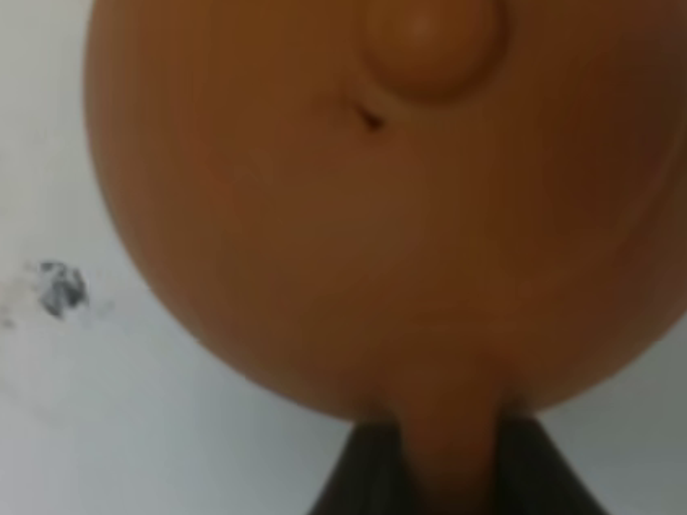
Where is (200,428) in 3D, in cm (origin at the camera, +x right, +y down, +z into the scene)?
(-3.0, 3.6, 21.2)

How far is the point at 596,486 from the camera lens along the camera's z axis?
233mm

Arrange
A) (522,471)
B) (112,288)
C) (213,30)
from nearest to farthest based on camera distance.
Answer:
(522,471) → (213,30) → (112,288)

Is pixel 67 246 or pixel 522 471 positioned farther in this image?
pixel 67 246

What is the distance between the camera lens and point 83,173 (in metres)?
0.209

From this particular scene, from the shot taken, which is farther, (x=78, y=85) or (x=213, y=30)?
(x=78, y=85)

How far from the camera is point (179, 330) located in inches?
8.27

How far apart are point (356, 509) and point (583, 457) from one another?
5.89 inches

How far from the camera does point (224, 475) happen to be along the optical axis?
0.214 m

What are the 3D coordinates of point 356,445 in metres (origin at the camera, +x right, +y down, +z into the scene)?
(0.001, 0.020, 0.109)

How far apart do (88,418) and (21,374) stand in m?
0.016

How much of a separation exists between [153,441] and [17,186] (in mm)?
59

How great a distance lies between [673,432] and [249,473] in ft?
0.334

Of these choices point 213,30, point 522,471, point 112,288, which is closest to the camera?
point 522,471

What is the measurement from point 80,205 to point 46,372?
0.034 m

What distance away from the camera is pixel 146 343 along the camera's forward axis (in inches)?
8.22

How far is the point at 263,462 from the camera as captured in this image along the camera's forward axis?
215 millimetres

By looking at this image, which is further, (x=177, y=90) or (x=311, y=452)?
(x=311, y=452)

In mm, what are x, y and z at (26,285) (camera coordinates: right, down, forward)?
(-63, 5, 205)

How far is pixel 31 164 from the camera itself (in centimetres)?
20.7

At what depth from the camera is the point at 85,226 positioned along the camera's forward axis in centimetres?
20.8

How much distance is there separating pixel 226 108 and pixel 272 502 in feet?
0.295

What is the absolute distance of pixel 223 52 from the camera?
17.2cm
